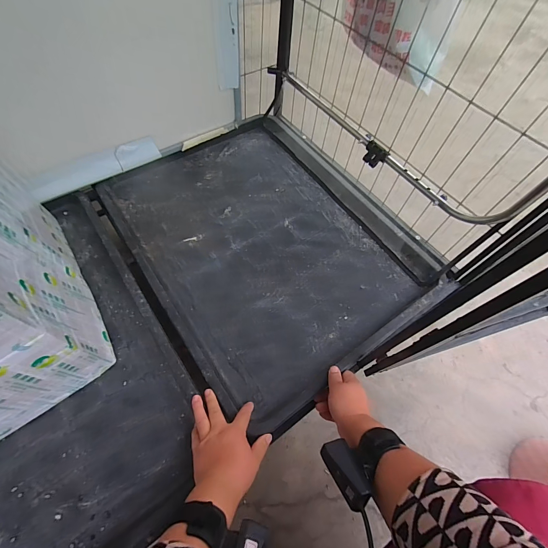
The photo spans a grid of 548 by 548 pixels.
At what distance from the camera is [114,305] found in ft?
1.892

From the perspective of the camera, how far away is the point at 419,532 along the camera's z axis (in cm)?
27.5

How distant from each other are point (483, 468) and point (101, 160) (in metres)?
1.049

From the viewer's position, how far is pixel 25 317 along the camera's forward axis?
1.089 ft

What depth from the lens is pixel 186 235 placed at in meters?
0.664

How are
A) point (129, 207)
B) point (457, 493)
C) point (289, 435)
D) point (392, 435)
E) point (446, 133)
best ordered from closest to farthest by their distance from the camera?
point (457, 493) → point (392, 435) → point (446, 133) → point (289, 435) → point (129, 207)

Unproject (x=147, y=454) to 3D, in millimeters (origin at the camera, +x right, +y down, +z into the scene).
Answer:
(-197, 282, 462)

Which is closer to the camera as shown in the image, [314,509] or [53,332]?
[53,332]

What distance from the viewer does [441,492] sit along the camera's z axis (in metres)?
0.286

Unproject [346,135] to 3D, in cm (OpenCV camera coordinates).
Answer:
(17.3, -33.0, 70.6)

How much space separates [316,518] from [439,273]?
0.535 meters

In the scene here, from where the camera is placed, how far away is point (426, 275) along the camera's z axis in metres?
0.629

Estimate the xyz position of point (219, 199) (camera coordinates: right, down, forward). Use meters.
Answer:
(-0.131, -0.180, 0.717)

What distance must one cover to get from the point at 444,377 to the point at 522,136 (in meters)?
0.523

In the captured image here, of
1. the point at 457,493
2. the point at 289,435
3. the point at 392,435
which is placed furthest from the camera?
the point at 289,435

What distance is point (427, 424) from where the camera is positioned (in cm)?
65.1

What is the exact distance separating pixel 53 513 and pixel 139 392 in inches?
7.22

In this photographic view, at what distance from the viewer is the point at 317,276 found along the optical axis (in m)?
0.629

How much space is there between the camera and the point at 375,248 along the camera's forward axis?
67.5 cm

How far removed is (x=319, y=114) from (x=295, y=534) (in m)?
0.911

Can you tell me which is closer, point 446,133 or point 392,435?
point 392,435

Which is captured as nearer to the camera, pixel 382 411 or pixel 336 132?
pixel 382 411

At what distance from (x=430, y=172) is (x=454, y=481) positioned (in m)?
0.512
